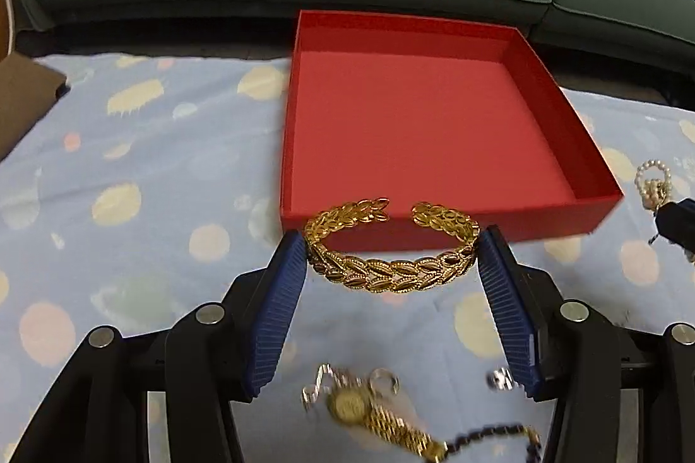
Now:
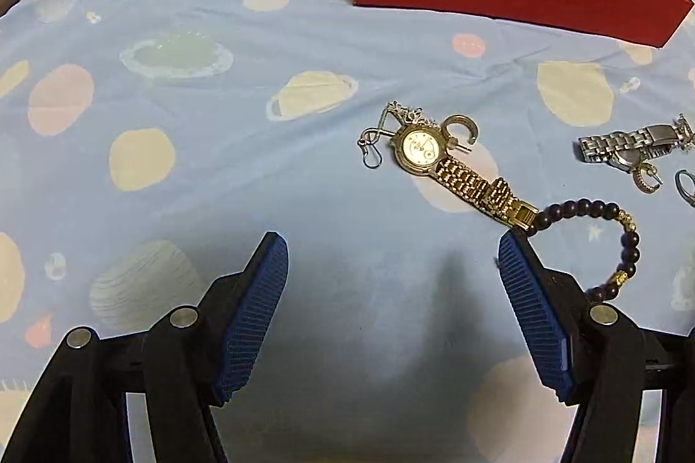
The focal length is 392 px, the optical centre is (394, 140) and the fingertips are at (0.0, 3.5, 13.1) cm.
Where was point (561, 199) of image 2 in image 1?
[470, 428]
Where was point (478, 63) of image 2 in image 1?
[399, 313]
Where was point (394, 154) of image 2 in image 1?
[329, 411]
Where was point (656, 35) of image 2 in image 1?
[586, 226]
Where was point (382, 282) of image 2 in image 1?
out of view
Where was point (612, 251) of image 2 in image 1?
[516, 459]
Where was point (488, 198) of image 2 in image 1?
[407, 441]
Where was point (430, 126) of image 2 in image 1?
[357, 385]
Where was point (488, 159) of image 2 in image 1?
[407, 405]
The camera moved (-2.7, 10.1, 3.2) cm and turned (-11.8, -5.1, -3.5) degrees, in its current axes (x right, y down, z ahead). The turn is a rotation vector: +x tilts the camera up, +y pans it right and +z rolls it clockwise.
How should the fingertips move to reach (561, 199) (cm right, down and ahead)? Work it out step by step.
In image 1: (470, 428)
Lens distortion: too large to triangulate
Depth ≈ 17.2 cm
Right of the camera ≈ 7.9 cm
Down from the camera ≈ 2.8 cm
From the fingertips = (right, down, depth) - fingertips = (7.9, 2.8, 17.2) - (0.0, 3.5, 13.1) = (7.9, -0.7, 4.1) cm
Would the fingertips close on that exact spot? no
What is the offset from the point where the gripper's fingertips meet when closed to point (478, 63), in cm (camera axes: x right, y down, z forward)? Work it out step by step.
In image 1: (399, 313)
Lens distortion: too large to triangulate
Depth ≈ 21.1 cm
Right of the camera ≈ 4.6 cm
Down from the camera ≈ -4.3 cm
From the fingertips = (right, down, depth) - fingertips = (4.6, -4.3, 21.1) - (0.0, 3.5, 13.1) = (4.6, -7.8, 8.0) cm
Would the fingertips close on that exact spot? no
